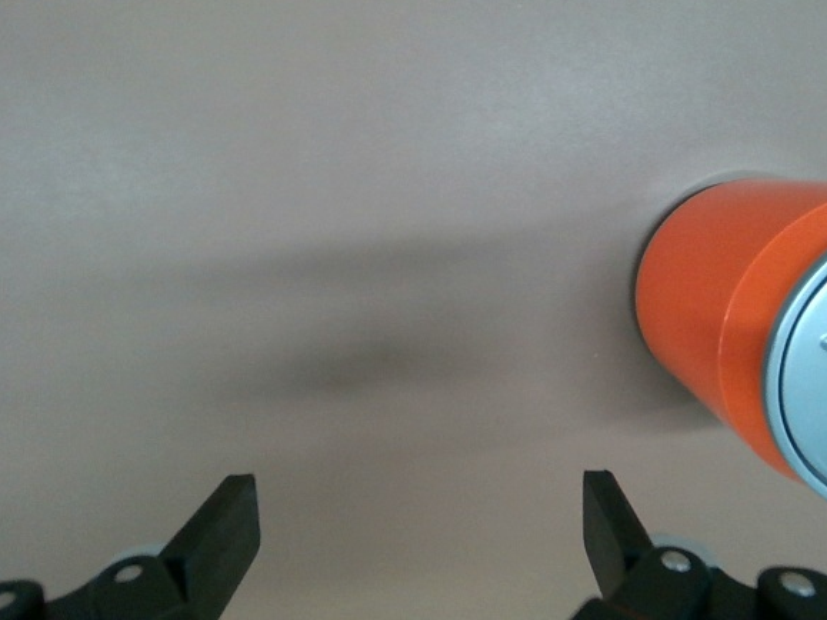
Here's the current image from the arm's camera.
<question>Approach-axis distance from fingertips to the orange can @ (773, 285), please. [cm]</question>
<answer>Around 12.1cm.</answer>
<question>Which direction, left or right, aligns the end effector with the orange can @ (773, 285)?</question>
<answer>Right.</answer>
